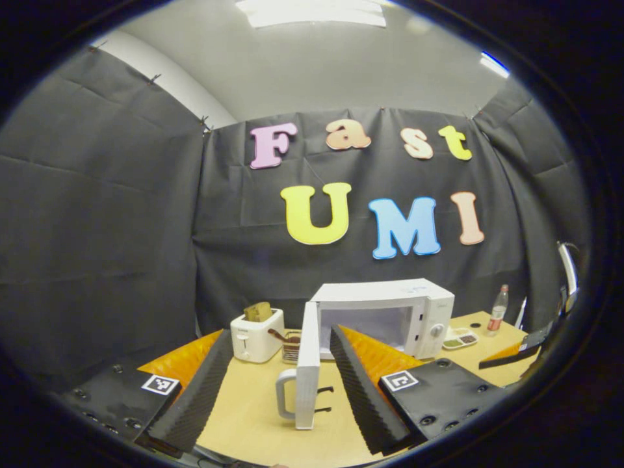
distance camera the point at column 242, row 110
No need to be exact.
228 cm.

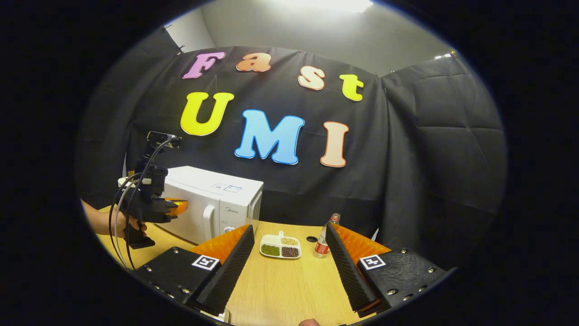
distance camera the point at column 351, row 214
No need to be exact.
80 cm.

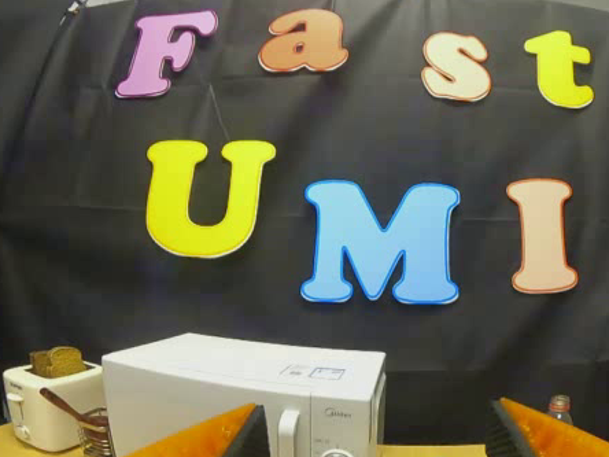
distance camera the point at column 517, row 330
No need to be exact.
87 cm.

